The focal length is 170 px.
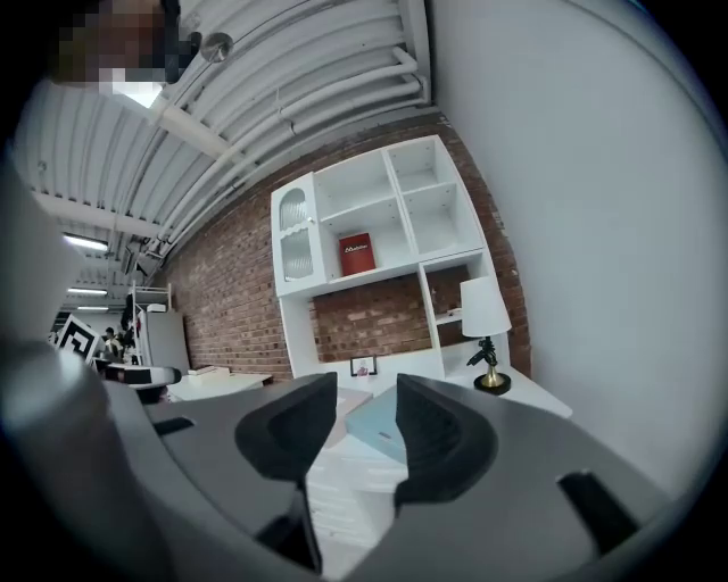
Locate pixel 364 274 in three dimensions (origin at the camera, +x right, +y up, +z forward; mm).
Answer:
(-16, 73, 739)

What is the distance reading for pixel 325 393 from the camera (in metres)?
0.085

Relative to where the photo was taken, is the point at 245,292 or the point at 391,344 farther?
the point at 245,292

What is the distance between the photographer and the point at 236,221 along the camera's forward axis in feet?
4.811

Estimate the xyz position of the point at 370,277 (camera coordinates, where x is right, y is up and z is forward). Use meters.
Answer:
(0.009, 0.066, 0.833)

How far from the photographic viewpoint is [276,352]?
1.213m

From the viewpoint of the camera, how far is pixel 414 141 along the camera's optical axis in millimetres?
715

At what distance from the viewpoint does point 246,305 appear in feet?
4.369

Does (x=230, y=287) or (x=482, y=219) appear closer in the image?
(x=482, y=219)

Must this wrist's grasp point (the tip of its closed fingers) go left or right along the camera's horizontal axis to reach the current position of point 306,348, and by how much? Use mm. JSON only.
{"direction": "left", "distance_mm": 354}

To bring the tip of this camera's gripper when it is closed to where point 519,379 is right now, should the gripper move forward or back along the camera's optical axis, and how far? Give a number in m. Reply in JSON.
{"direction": "forward", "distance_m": 0.347}

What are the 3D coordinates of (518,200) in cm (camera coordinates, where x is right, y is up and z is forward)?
(78.3, 47.6, 66.8)

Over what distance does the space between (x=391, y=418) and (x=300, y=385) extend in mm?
438

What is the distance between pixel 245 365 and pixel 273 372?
0.376 meters

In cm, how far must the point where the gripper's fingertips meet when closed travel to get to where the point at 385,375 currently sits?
84.2

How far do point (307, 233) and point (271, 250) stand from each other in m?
0.683

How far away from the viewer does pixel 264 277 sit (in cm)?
128.7

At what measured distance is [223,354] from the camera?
1408 millimetres

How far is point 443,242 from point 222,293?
78.76 inches

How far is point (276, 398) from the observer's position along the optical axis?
58mm

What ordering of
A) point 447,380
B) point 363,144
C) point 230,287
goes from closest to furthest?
1. point 447,380
2. point 363,144
3. point 230,287

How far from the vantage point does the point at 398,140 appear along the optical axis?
41.72 inches

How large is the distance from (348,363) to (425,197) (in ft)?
3.254

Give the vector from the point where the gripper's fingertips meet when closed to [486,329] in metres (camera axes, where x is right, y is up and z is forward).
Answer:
(0.349, -0.056, 0.331)

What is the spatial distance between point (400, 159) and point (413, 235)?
1.716 feet

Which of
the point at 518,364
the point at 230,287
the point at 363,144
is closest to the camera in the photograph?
the point at 518,364

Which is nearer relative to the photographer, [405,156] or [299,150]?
[405,156]
